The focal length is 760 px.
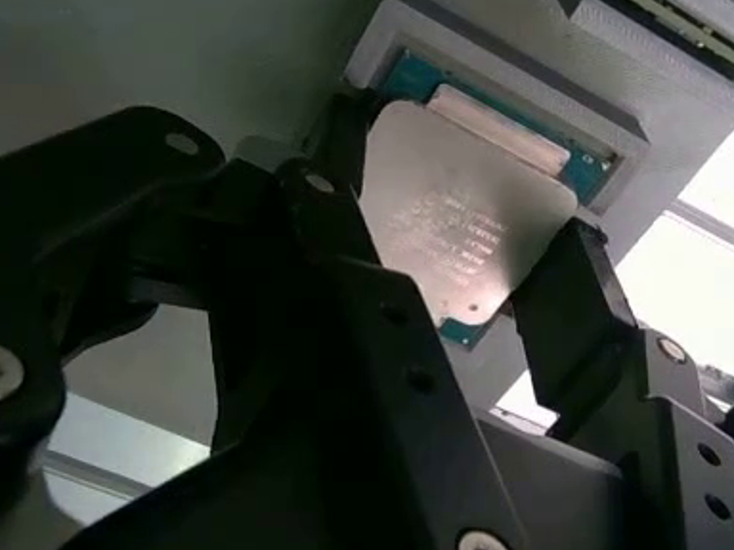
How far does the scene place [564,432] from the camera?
4.68 inches

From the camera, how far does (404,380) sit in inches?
3.06

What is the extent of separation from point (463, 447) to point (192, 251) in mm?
50

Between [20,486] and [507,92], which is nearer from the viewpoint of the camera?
[20,486]

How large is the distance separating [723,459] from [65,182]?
86 mm

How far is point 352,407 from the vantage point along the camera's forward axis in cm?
7.6

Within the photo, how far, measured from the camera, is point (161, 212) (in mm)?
100

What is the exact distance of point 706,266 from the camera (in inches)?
6.86

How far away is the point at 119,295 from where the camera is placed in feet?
0.325

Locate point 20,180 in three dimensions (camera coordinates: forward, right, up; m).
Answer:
(0.085, -0.038, 0.011)

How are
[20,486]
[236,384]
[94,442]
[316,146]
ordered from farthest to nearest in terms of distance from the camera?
[94,442]
[316,146]
[236,384]
[20,486]

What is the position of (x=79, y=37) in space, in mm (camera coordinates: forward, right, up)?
(147, -56, 46)

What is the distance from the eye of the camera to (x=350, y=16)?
0.461 feet

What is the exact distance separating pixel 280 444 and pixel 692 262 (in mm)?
131

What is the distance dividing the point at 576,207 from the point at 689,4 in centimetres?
4.4

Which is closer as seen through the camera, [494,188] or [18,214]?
[18,214]

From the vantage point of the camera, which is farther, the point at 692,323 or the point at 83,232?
the point at 692,323

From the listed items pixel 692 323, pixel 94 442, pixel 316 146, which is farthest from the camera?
pixel 94 442

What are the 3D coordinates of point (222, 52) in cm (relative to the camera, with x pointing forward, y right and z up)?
(14.7, -2.8, 4.3)

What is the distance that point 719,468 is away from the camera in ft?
0.295

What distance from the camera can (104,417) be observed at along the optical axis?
215mm
